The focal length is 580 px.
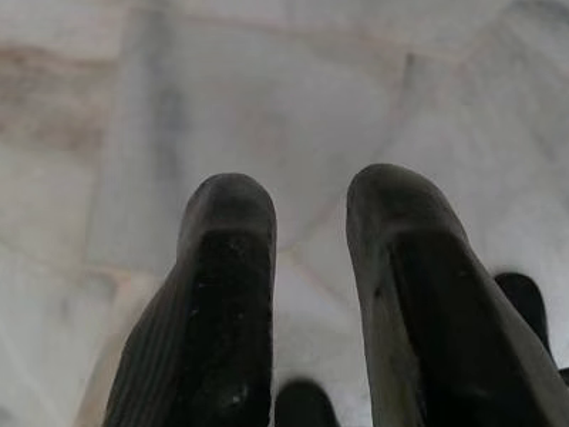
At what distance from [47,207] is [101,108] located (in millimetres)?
131

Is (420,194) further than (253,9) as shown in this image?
No

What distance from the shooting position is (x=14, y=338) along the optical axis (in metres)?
0.656

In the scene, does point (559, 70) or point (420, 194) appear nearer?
point (420, 194)

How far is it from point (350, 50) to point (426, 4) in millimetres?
111

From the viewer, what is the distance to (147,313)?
69 millimetres

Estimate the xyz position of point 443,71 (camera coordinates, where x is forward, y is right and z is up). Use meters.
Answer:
(0.685, 0.191, 0.171)

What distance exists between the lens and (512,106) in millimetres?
686

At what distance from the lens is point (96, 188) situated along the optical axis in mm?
666

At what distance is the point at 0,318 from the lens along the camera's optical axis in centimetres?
65.7

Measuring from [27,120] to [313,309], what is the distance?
40.3 cm

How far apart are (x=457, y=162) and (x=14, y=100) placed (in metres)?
0.532

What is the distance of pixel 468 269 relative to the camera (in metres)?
0.071

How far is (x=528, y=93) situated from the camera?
27.09 inches

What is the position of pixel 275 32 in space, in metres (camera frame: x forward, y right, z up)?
(0.682, -0.011, 0.220)

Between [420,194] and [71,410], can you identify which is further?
[71,410]

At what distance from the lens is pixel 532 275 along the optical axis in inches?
26.73

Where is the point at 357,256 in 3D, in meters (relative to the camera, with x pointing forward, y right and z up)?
(0.094, 0.012, -0.007)

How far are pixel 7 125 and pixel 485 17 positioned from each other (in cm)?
59.3

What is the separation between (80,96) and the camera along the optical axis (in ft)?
2.203

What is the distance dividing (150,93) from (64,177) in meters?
0.141
